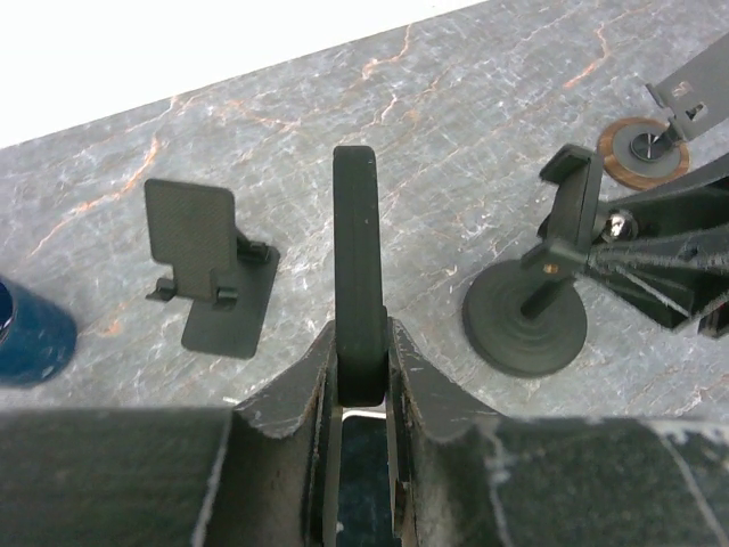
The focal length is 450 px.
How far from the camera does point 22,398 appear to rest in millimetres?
405

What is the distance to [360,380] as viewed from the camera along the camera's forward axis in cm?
10.7

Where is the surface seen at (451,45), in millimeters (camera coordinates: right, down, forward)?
(100, -285, 549)

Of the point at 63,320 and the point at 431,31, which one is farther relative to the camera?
the point at 431,31

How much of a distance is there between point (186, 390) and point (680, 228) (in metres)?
0.40

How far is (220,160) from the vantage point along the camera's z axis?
0.49 m

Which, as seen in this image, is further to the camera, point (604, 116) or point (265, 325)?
point (604, 116)

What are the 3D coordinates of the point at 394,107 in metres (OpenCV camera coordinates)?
(0.027, -0.194, 0.515)

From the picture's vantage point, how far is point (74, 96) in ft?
1.70

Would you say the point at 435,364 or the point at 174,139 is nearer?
the point at 435,364

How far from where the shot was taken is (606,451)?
1.26 inches

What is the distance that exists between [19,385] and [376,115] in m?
0.44

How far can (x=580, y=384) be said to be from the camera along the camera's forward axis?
0.39 m

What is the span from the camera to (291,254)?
450 mm

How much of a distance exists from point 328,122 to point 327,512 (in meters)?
0.48

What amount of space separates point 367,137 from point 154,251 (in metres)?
0.26

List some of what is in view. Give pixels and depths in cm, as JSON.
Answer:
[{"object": "small black folding stand", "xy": [211, 268], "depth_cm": 34.1}, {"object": "dark phone", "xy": [357, 262], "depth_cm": 11.0}]

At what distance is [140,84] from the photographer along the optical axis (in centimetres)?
53.6
